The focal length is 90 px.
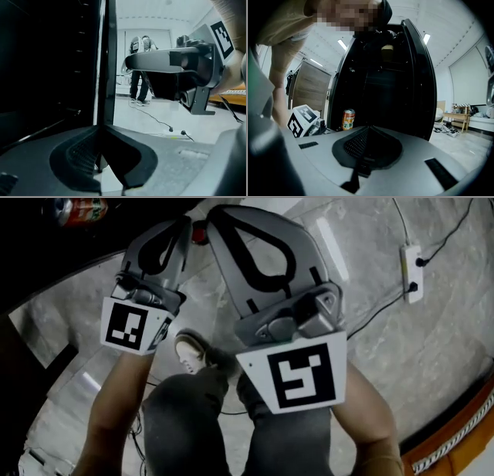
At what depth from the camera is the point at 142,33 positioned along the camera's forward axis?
9.545 feet

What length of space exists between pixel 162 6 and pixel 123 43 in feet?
6.329

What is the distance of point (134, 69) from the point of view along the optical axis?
12.5cm

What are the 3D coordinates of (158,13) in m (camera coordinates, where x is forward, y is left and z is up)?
(2.287, -1.454, 2.848)

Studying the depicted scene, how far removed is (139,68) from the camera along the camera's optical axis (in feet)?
0.399

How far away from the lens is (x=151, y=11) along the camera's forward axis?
7.301ft

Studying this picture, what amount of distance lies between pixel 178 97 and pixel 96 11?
0.365 m

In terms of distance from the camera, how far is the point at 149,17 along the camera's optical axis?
8.386ft

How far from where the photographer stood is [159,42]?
2.955 meters

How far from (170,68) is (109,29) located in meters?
0.255

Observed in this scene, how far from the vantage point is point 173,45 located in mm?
2854

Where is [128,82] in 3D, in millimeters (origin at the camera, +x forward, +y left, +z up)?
(2963, -184, 501)

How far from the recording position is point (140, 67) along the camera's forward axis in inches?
4.75

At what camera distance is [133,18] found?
259.7 cm

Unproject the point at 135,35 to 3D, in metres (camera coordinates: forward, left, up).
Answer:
(2.950, -0.587, 2.350)
